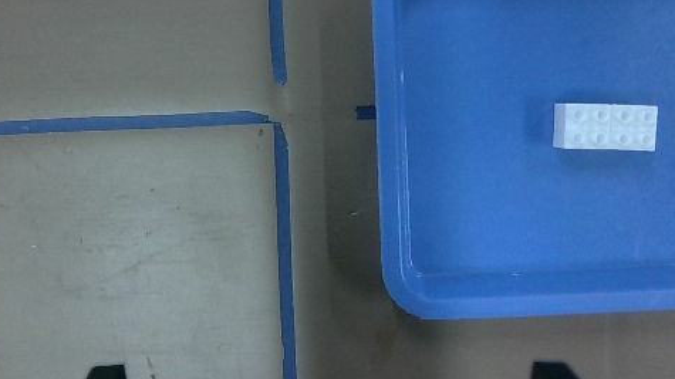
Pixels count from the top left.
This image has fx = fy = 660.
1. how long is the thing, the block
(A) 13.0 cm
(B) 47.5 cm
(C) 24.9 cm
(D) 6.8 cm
D
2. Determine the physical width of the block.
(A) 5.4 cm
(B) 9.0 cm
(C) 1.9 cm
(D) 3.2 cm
D
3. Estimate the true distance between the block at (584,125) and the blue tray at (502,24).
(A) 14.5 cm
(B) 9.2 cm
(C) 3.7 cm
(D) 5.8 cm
B
